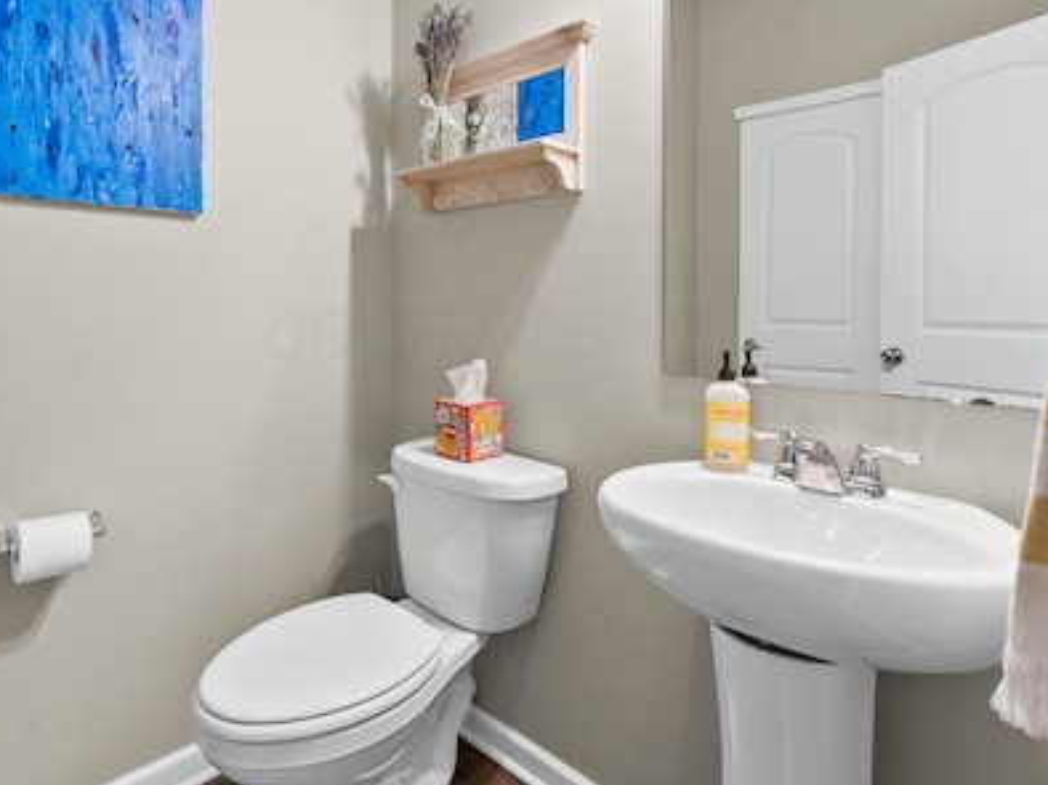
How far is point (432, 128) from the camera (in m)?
1.59
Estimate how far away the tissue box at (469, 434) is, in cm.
145.7
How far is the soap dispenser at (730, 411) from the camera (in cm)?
110.3
